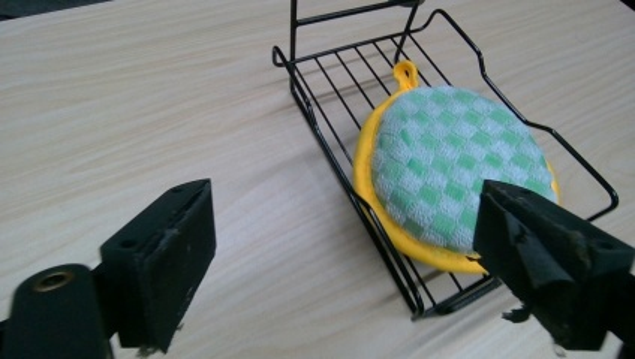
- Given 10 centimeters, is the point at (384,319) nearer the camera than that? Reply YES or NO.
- NO
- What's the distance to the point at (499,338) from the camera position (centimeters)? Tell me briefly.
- About 19.8 centimeters.
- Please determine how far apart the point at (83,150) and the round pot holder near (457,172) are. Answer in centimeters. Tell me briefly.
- My estimate is 25.3 centimeters.
